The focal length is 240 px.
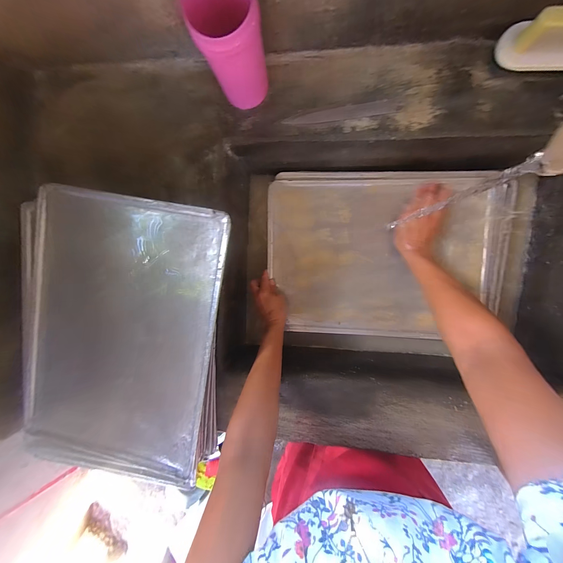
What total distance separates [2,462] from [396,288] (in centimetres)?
168.9

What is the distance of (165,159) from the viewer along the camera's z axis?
0.452 meters

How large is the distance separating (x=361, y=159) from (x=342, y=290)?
0.266 metres

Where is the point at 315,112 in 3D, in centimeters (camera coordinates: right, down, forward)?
(5.9, -29.1, 41.4)

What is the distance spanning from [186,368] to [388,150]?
529mm

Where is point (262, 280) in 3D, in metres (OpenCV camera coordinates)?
(-0.042, -0.001, 0.529)

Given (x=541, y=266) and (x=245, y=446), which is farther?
(x=541, y=266)

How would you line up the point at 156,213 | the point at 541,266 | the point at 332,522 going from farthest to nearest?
1. the point at 541,266
2. the point at 156,213
3. the point at 332,522

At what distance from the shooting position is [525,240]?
0.515m

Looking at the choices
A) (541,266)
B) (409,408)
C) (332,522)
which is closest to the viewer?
(332,522)

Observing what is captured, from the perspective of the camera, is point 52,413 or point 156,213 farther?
point 52,413

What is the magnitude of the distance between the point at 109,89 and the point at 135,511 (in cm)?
232.0

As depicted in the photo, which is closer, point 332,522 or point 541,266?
point 332,522

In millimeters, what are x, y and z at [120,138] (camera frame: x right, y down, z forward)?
(-302, -268, 450)

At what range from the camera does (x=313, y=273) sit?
53.4 centimetres

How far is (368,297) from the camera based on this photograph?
522 millimetres

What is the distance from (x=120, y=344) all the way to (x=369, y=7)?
642 millimetres

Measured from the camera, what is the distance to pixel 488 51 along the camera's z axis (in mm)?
369

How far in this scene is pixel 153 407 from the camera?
0.430 m

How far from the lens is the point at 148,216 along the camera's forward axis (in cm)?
37.8

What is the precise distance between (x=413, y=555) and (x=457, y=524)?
0.047m

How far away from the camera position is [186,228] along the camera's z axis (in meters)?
0.381

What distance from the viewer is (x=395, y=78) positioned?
0.391 m
